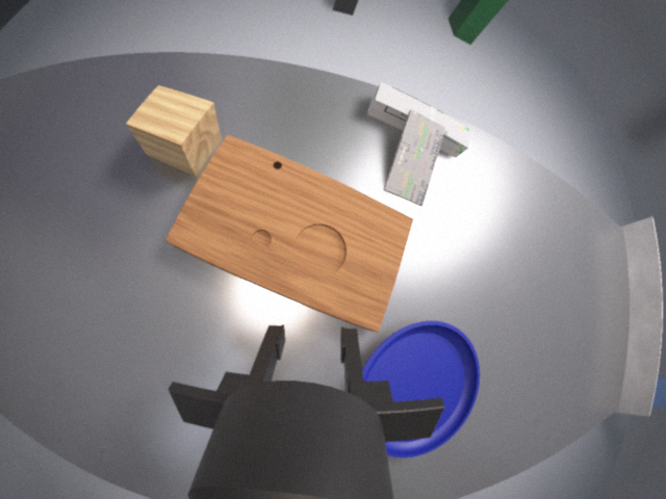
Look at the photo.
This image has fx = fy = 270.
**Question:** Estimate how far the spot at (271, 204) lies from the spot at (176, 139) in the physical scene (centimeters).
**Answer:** 9.3

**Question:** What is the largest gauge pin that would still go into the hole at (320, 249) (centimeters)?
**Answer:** 4.2

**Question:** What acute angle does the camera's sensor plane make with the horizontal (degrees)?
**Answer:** 18

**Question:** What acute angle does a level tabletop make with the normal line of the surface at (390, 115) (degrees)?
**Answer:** 0

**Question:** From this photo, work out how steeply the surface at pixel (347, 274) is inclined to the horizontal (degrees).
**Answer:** 0

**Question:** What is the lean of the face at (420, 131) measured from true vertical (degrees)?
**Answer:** 73

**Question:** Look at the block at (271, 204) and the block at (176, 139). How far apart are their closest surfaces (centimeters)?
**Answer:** 1.4

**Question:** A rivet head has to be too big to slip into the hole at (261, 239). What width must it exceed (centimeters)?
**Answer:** 1.6

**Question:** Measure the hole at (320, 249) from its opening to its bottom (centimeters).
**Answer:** 0.4

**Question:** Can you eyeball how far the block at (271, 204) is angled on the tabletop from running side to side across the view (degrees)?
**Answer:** 21

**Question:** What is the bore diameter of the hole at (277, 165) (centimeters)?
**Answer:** 0.8

